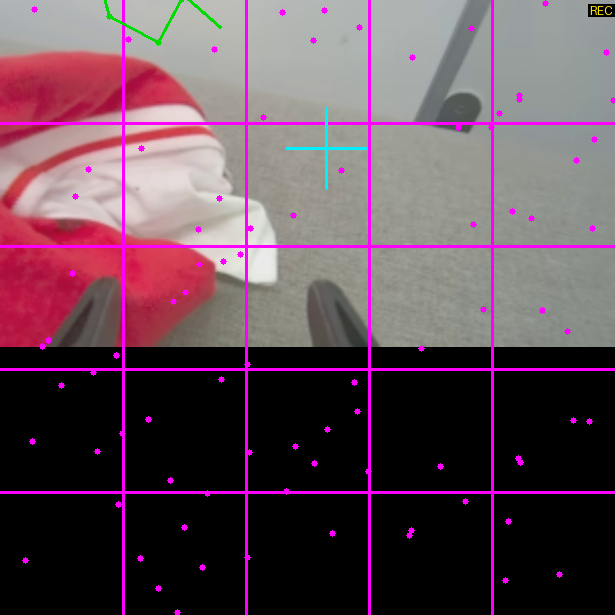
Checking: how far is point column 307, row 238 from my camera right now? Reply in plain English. From the viewpoint of this photo, point column 307, row 238 is 22.6 cm away.
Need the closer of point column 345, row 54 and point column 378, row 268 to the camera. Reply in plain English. Of the two, point column 345, row 54 and point column 378, row 268, the one nearest the camera is point column 378, row 268.
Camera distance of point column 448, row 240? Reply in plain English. The distance from the camera to point column 448, row 240 is 24.6 cm.
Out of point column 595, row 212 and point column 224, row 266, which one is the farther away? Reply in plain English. Of point column 595, row 212 and point column 224, row 266, the more distant from the viewpoint is point column 595, row 212.
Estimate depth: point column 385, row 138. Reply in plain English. The distance between the lens and point column 385, row 138 is 30.3 cm.
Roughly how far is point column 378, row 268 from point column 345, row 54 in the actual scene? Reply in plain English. In the real scene, point column 378, row 268 and point column 345, row 54 are separated by 33.6 cm, point to point.
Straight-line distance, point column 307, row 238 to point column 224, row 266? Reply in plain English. The actual distance between point column 307, row 238 and point column 224, row 266 is close to 4.7 cm.
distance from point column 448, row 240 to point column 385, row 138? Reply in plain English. Going straight from point column 448, row 240 to point column 385, row 138 covers 8.2 cm.
